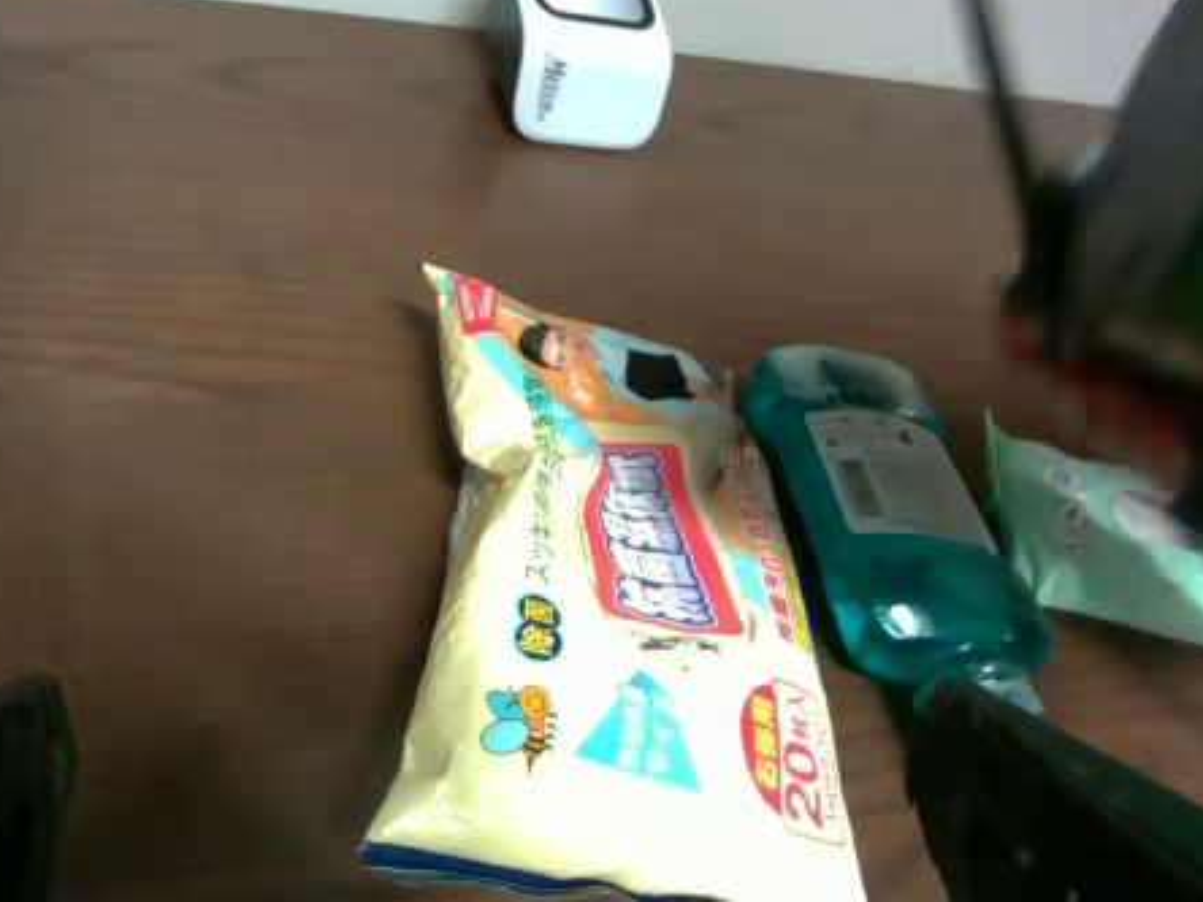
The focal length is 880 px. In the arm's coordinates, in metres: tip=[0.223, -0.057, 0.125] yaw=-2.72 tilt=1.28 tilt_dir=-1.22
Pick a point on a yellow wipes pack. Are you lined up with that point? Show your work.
Yellow wipes pack: pixel (629, 635)
Where the gripper would land if lowered straight down: below the picture
Offset right in the picture: about 0.058 m
Offset up in the picture: about 0.075 m
Picture right, in the arm's axes = (cos(yaw), sin(yaw)) = (cos(-2.72), sin(-2.72)) = (-0.912, -0.409)
Picture up, in the arm's axes = (-sin(yaw), cos(yaw)) = (0.409, -0.912)
Move = offset right * picture right + offset up * picture up = 0.058 * (-0.912, -0.409) + 0.075 * (0.409, -0.912) = (-0.022, -0.092) m
Target = tip + move = (0.223, -0.057) + (-0.022, -0.092) = (0.201, -0.149) m
Distance to move = sqrt((-0.022)^2 + (-0.092)^2) = 0.095 m
Lined up (within 0.02 m)? 0.095 >= 0.02, so no
